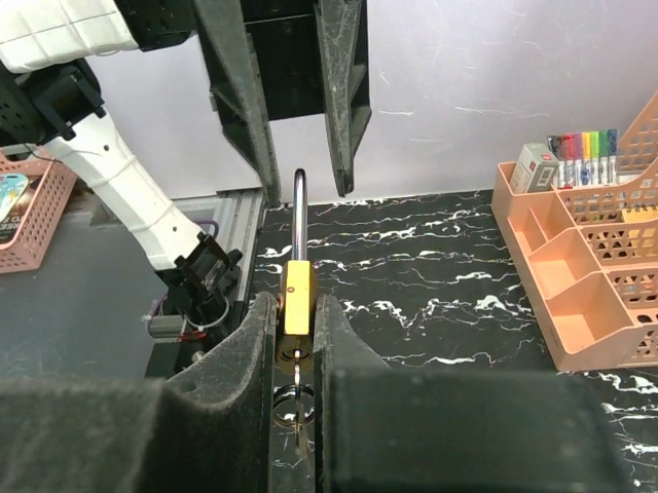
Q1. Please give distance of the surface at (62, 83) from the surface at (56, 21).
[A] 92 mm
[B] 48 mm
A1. [A] 92 mm

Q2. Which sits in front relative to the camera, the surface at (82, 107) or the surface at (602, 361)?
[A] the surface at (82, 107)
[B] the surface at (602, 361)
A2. [A] the surface at (82, 107)

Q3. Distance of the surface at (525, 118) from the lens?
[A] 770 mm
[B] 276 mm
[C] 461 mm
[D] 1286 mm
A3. [A] 770 mm

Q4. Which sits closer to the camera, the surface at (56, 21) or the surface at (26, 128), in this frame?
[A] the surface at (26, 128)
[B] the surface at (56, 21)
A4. [B] the surface at (56, 21)

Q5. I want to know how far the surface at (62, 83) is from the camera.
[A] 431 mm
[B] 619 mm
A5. [A] 431 mm

